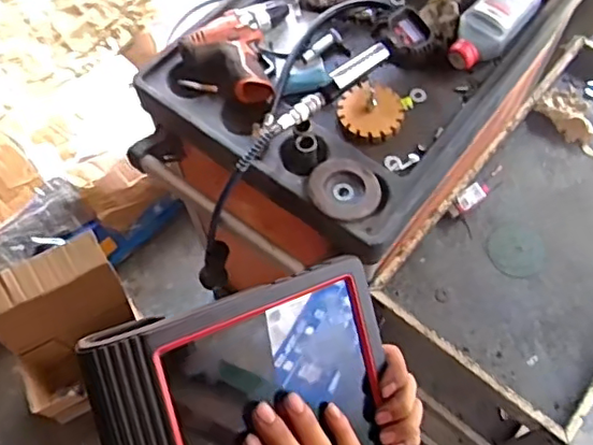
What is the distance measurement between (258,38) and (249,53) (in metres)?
0.04

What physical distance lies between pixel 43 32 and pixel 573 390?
147.2 cm

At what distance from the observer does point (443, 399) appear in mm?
1080

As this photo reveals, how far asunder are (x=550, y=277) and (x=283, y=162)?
43.7 cm

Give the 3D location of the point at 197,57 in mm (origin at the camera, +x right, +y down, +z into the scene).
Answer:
(-133, -225, 845)

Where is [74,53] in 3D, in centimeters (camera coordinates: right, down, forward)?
(-56.2, -43.4, 162.6)

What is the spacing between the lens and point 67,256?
1.31 m

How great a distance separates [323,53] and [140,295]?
88.6cm

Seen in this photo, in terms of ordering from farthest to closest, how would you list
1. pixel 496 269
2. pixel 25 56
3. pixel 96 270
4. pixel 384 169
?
pixel 25 56
pixel 96 270
pixel 496 269
pixel 384 169

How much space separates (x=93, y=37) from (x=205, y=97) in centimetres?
91.7

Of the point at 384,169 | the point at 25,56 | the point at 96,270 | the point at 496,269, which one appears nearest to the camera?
the point at 384,169

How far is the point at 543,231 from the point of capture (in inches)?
36.17

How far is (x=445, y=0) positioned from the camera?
0.90 m

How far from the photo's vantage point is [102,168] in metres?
1.46

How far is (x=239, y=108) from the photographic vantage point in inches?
33.50

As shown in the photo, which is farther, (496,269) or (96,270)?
(96,270)

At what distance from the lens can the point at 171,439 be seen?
14.85 inches

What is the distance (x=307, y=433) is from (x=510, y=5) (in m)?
0.72

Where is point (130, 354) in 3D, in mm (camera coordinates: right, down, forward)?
(-96, 77, 370)

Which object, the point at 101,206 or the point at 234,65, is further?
the point at 101,206

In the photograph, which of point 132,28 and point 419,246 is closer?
point 419,246

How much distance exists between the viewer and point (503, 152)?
991 mm

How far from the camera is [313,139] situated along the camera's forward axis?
0.80 meters
